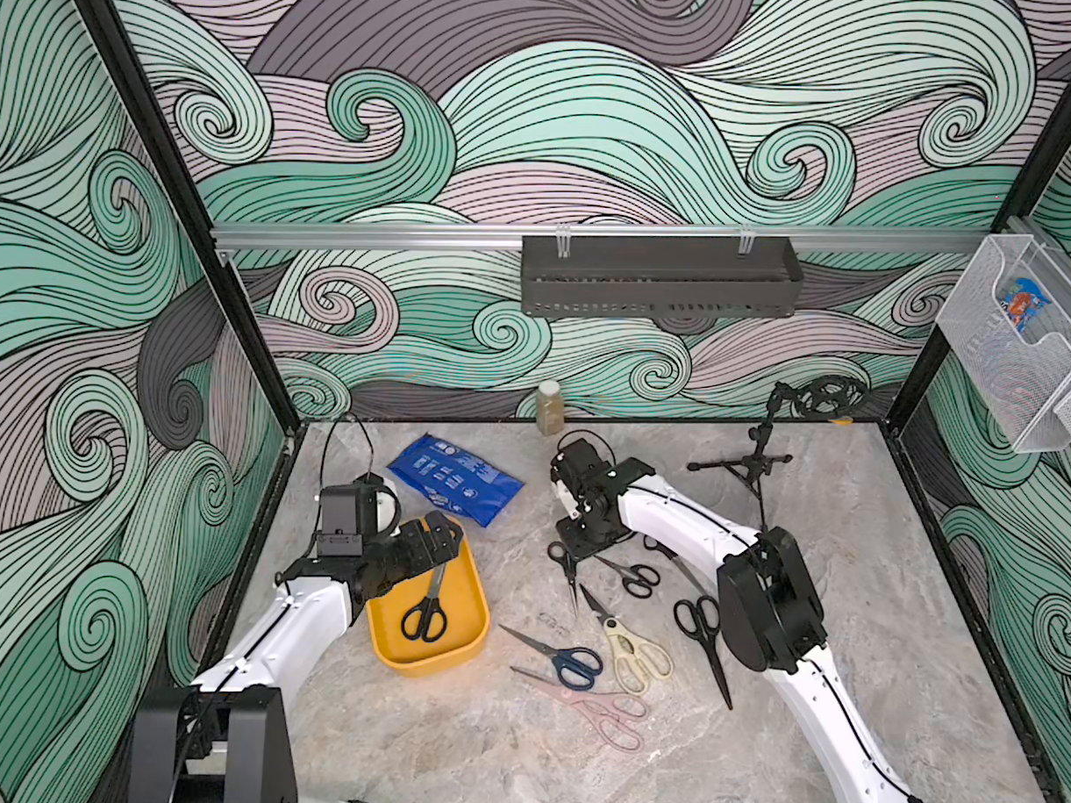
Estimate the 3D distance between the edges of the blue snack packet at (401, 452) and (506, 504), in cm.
22.2
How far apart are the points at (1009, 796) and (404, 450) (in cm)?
103.6
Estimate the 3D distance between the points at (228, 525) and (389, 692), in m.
0.421
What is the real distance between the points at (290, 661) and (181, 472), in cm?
56.3
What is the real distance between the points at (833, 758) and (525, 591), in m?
0.495
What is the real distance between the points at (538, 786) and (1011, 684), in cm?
72.2
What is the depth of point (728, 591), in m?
0.624
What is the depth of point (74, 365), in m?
0.732
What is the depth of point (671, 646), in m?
0.940
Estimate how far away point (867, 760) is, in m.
0.651
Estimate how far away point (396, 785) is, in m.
0.817
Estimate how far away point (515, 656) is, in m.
0.929
